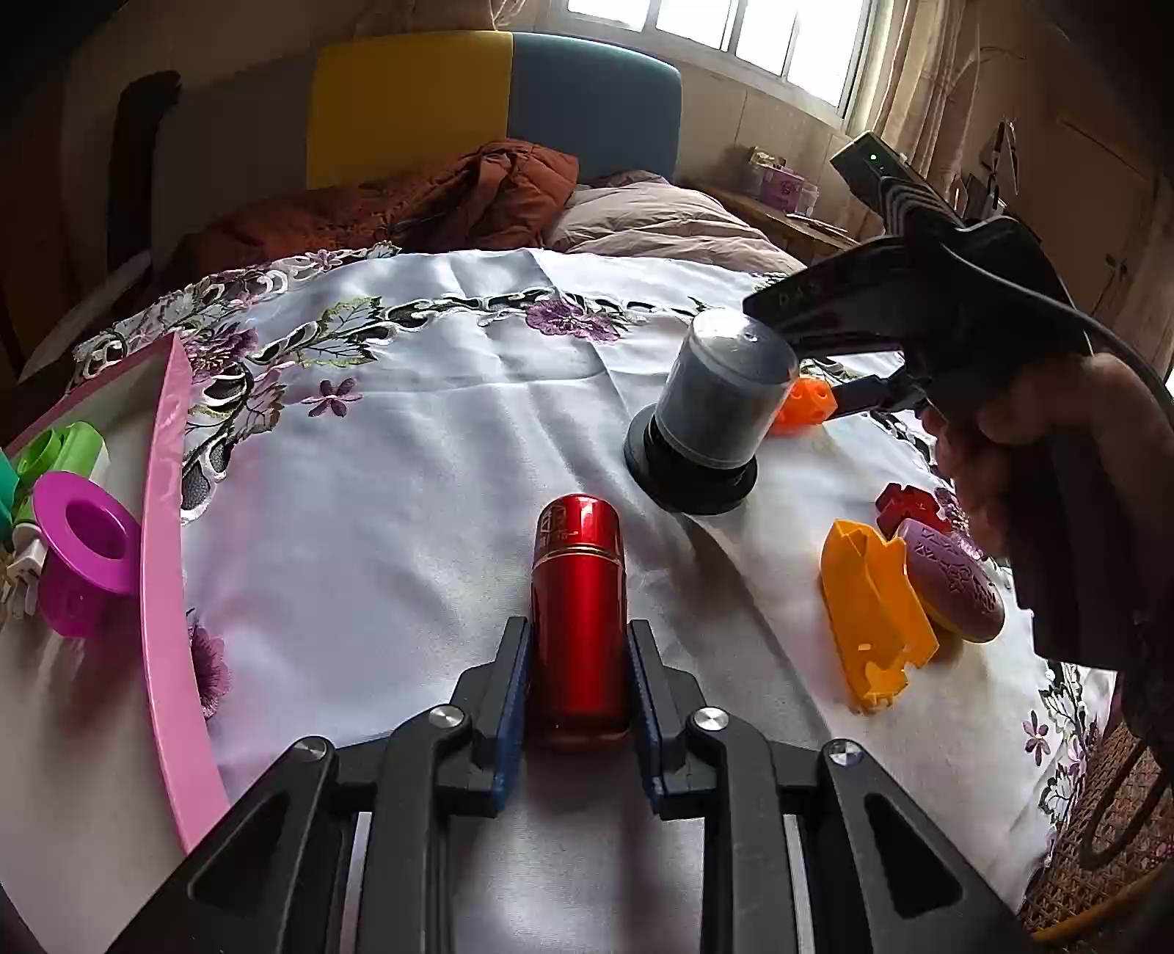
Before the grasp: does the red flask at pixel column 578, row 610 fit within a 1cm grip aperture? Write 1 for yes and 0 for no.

0

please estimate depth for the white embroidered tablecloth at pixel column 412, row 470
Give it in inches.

6.2in

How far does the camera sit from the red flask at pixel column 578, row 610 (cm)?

11.0cm

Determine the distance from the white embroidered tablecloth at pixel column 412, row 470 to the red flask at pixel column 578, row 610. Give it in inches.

3.4in

